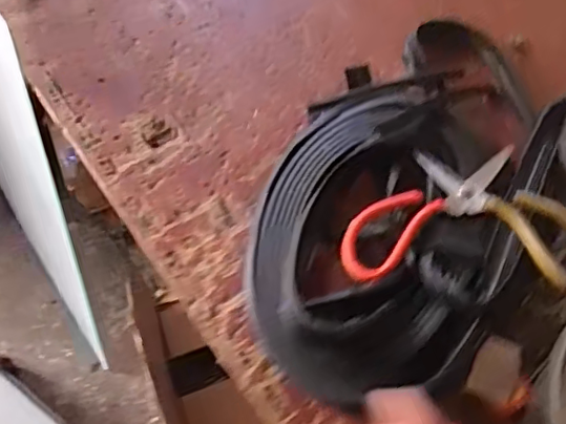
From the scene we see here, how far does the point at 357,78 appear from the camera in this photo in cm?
61.8

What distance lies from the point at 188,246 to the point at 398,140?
21.1 cm

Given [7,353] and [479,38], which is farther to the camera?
[7,353]

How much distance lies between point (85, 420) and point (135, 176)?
82.2cm

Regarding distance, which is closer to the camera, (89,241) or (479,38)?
(479,38)

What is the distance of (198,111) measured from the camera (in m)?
0.634

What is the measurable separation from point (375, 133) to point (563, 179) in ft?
0.557

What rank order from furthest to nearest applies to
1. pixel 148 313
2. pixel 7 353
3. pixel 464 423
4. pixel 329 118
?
pixel 7 353 → pixel 148 313 → pixel 329 118 → pixel 464 423

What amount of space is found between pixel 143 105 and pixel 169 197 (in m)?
0.116

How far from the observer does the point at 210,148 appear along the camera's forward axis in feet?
2.006

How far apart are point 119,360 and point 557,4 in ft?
3.531

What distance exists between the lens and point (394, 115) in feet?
1.855

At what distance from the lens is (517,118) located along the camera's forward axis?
63.3cm

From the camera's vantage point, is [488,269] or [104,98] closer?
[488,269]

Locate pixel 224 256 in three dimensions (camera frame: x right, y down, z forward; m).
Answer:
(-0.052, 0.039, 0.554)

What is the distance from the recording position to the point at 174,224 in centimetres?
57.5

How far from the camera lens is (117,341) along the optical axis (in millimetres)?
1352

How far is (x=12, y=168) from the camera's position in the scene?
1.463 m

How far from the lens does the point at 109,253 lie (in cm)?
140.9

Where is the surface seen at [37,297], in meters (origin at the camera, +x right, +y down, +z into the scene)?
(-0.539, 0.188, 1.395)

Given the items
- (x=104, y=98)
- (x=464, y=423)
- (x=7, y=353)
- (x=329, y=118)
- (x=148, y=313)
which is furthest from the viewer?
(x=7, y=353)

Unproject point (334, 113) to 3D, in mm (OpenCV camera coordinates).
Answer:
(48, -92, 588)

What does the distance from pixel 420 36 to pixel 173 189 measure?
290 mm
